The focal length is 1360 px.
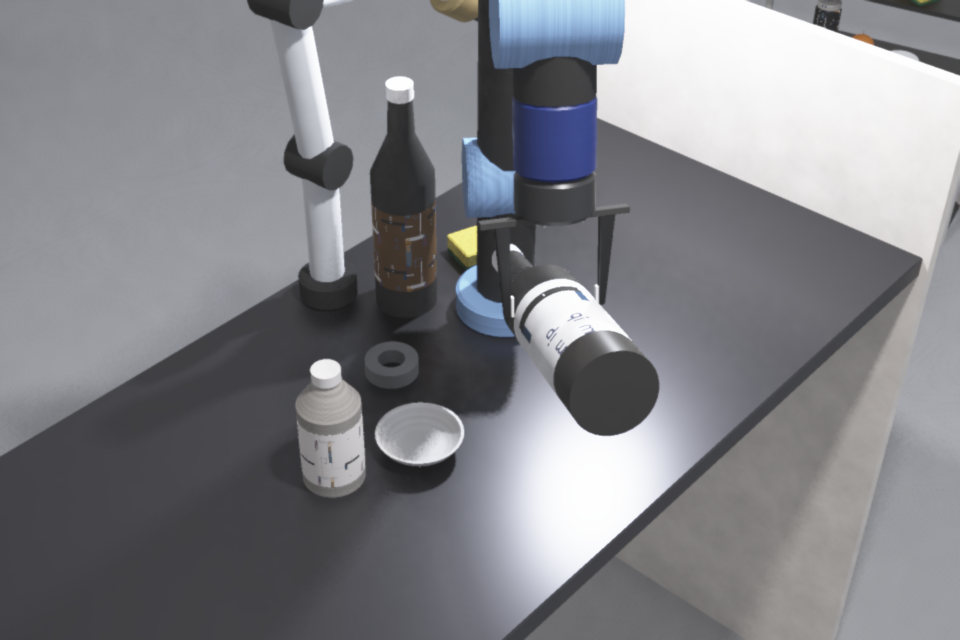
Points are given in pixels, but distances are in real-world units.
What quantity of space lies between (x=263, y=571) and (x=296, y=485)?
0.12 m

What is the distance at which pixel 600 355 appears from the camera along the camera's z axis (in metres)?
1.06

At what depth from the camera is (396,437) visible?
1.49 m

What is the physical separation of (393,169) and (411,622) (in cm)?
52.3

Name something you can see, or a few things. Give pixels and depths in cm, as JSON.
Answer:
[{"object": "bottle", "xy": [403, 212], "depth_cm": 157.1}]

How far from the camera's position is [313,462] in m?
1.40

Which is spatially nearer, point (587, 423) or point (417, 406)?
point (587, 423)

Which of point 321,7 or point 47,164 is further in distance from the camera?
point 47,164

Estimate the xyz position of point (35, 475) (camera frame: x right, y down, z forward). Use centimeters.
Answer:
(-47.4, 16.6, 145.0)

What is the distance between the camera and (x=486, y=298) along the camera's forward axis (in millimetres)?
1639

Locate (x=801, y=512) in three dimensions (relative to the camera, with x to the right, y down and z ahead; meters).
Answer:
(0.508, 0.304, 2.152)

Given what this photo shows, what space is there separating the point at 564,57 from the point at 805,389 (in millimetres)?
1078

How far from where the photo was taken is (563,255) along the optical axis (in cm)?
177.2

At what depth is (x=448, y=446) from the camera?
1.48m

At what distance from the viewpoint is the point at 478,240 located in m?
1.60

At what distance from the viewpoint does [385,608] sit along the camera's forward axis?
1.31 metres

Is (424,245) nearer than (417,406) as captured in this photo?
No

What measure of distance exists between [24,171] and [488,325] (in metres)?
2.33
